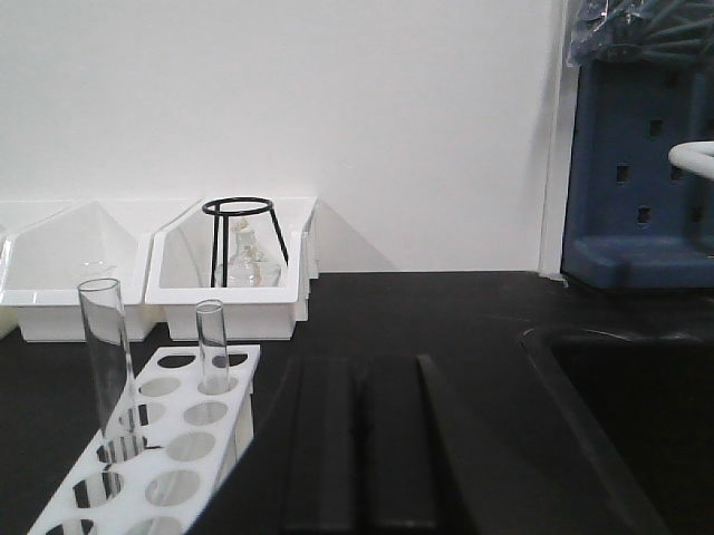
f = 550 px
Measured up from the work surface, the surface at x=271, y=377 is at 0 cm.
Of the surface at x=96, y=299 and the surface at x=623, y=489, the surface at x=623, y=489 is lower.
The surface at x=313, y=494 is 22 cm above the work surface.
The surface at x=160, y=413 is 10 cm above the work surface.
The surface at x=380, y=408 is 22 cm above the work surface.
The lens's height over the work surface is 27 cm.
